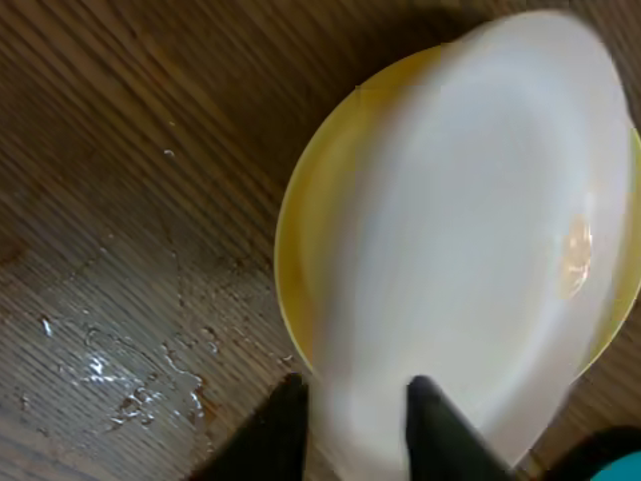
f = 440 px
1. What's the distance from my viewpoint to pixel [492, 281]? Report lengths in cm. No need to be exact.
18 cm.
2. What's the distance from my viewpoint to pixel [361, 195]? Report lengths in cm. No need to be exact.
16 cm.
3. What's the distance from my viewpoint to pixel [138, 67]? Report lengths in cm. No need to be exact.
18 cm.
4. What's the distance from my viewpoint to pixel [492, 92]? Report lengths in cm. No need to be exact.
16 cm.
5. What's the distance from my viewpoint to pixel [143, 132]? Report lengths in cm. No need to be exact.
19 cm.
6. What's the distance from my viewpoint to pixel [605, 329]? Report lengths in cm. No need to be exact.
22 cm.
